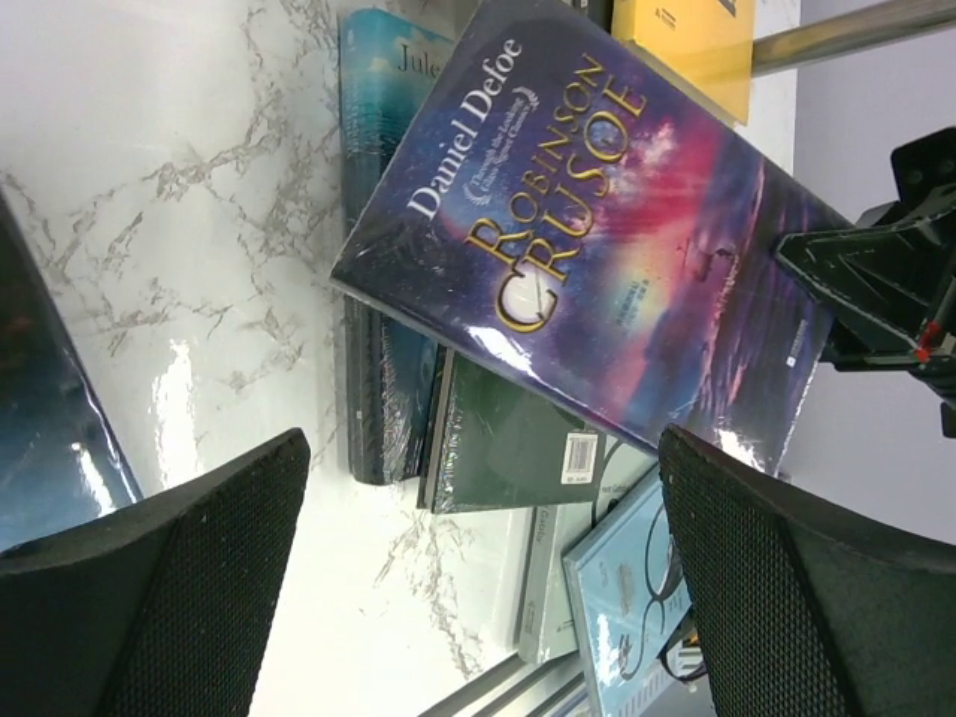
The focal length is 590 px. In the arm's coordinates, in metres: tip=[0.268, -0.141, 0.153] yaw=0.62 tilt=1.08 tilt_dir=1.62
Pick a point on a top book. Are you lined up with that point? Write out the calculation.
Top book: at (565, 223)
Going straight down, the gripper lands at: (241, 395)
Offset right in the image: about 0.086 m
Offset up in the image: about 0.070 m
Image right, in the arm's axes = (cos(yaw), sin(yaw)) = (cos(0.62), sin(0.62)) = (0.814, 0.581)
Image up, in the arm's axes = (-sin(yaw), cos(yaw)) = (-0.581, 0.814)
Move = offset right * image right + offset up * image up = 0.086 * (0.814, 0.581) + 0.070 * (-0.581, 0.814) = (0.029, 0.107) m
New position = tip + move = (0.268, -0.141) + (0.029, 0.107) = (0.297, -0.034) m
Length of the move = sqrt(0.029^2 + 0.107^2) = 0.111 m
Lined up (within 0.02 m)? 0.111 >= 0.02, so no
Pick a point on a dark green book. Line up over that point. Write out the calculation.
Dark green book: at (505, 448)
Going straight down, the gripper lands at: (241, 395)
Offset right in the image: about 0.126 m
Offset up in the image: about -0.035 m
Image right, in the arm's axes = (cos(yaw), sin(yaw)) = (cos(0.62), sin(0.62)) = (0.814, 0.581)
Image up, in the arm's axes = (-sin(yaw), cos(yaw)) = (-0.581, 0.814)
Move = offset right * image right + offset up * image up = 0.126 * (0.814, 0.581) + (-0.035) * (-0.581, 0.814) = (0.123, 0.045) m
New position = tip + move = (0.268, -0.141) + (0.123, 0.045) = (0.391, -0.096) m
Length of the move = sqrt(0.123^2 + 0.045^2) = 0.131 m
Lined up already (within 0.02 m)? 0.131 >= 0.02, so no
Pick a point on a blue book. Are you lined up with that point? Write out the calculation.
Blue book: at (622, 571)
Going straight down, the gripper lands at: (241, 395)
Offset right in the image: about 0.267 m
Offset up in the image: about -0.148 m
Image right, in the arm's axes = (cos(yaw), sin(yaw)) = (cos(0.62), sin(0.62)) = (0.814, 0.581)
Image up, in the arm's axes = (-sin(yaw), cos(yaw)) = (-0.581, 0.814)
Move = offset right * image right + offset up * image up = 0.267 * (0.814, 0.581) + (-0.148) * (-0.581, 0.814) = (0.303, 0.035) m
New position = tip + move = (0.268, -0.141) + (0.303, 0.035) = (0.571, -0.106) m
Length of the move = sqrt(0.303^2 + 0.035^2) = 0.305 m
Lined up (within 0.02 m)? 0.305 >= 0.02, so no
